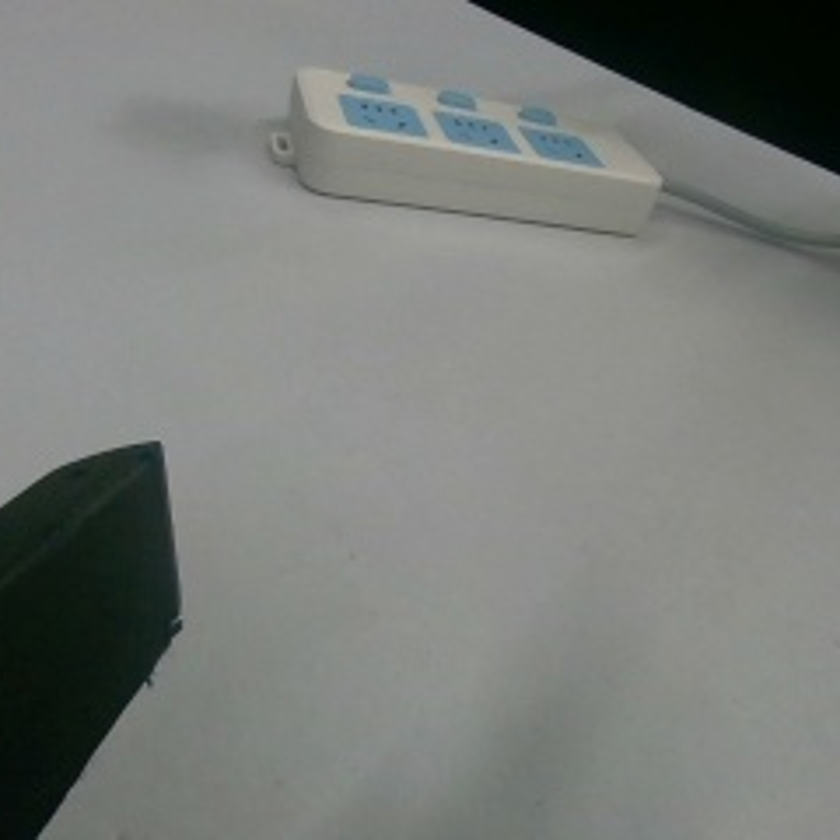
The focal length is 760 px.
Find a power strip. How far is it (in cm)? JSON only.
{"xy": [390, 141], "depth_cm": 30.0}
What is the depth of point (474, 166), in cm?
31.7
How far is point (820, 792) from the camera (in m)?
0.170
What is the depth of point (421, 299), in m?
0.273
